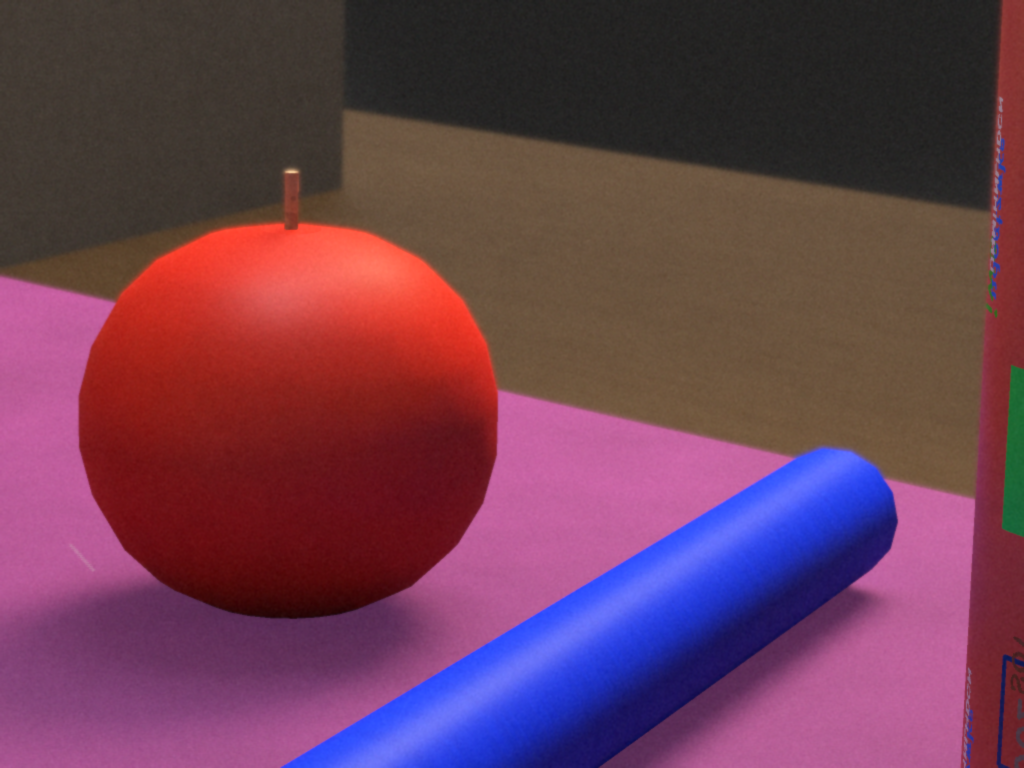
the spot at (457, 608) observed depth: 60.1 centimeters
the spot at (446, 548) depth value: 58.4 centimeters
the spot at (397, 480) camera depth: 56.4 centimeters
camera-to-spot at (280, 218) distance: 564.8 centimeters
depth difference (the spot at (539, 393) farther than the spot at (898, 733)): 386.0 centimeters
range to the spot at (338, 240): 58.1 centimeters
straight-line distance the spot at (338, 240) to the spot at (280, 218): 508.7 centimeters
